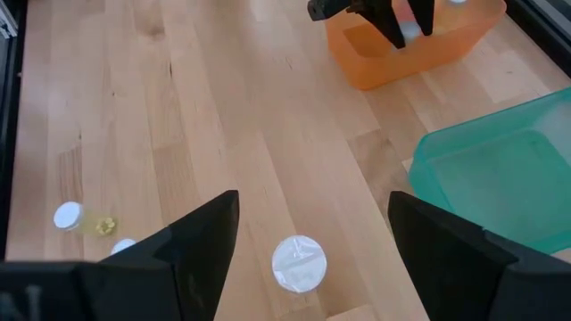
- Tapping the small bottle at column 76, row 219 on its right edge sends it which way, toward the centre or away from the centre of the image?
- Away from the centre.
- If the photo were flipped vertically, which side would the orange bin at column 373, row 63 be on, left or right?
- Right.
